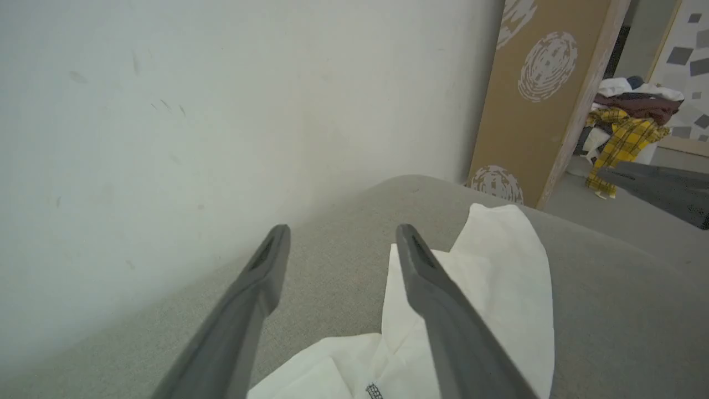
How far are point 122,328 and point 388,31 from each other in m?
0.628

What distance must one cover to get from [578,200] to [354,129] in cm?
97.1

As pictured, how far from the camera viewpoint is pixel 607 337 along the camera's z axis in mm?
255

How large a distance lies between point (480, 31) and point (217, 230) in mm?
839

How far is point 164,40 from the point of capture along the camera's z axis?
33.4cm

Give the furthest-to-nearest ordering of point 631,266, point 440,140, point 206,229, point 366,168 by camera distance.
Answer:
1. point 440,140
2. point 366,168
3. point 206,229
4. point 631,266

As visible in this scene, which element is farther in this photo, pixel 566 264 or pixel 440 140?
pixel 440 140

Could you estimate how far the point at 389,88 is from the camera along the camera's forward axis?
24.21 inches

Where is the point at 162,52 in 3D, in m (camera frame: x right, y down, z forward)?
(-0.240, -0.180, 0.338)

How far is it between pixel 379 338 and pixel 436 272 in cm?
20.6

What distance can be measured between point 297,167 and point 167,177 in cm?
22.1

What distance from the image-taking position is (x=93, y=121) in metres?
0.321

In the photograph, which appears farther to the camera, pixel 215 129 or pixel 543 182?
pixel 543 182

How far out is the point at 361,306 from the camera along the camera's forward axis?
0.950 feet

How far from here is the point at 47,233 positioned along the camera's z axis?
1.094 ft

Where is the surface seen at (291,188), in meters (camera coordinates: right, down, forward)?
(-0.123, -0.010, 0.554)

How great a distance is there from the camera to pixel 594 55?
1.940 ft

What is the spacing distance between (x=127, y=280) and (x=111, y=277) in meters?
0.024

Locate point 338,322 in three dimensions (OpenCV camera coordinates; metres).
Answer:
(-0.014, 0.129, 0.273)

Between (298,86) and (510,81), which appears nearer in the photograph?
(298,86)

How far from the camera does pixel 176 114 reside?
0.377 meters

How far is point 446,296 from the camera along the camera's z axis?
0.071m

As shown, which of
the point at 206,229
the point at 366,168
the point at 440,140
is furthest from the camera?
the point at 440,140
